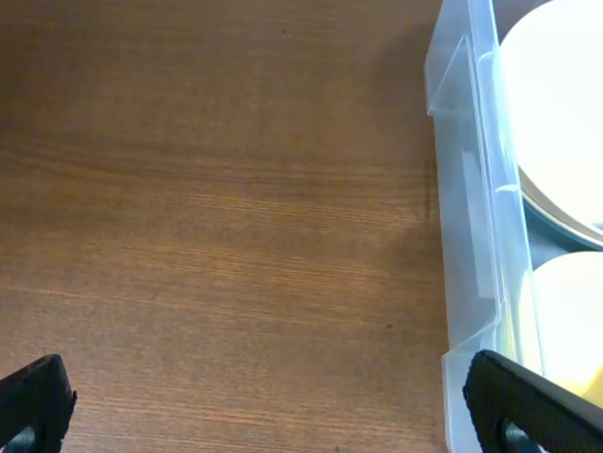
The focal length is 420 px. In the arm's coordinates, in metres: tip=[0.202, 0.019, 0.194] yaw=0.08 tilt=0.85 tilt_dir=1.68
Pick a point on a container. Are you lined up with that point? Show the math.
Container: pixel (490, 252)
Where the gripper would land, going straight down: (278, 393)
Offset right in the picture: about 0.103 m
Offset up in the picture: about 0.062 m
Picture right, in the arm's axes = (cos(yaw), sin(yaw)) = (cos(0.08), sin(0.08)) = (0.997, 0.080)
Picture up, in the arm's axes = (-sin(yaw), cos(yaw)) = (-0.080, 0.997)
Move = offset right * picture right + offset up * picture up = 0.103 * (0.997, 0.080) + 0.062 * (-0.080, 0.997) = (0.098, 0.070) m
New position = tip + move = (0.202, 0.019) + (0.098, 0.070) = (0.300, 0.089) m
Length of the move = sqrt(0.098^2 + 0.070^2) = 0.120 m
Lined up (within 0.02 m)? 0.120 >= 0.02, so no
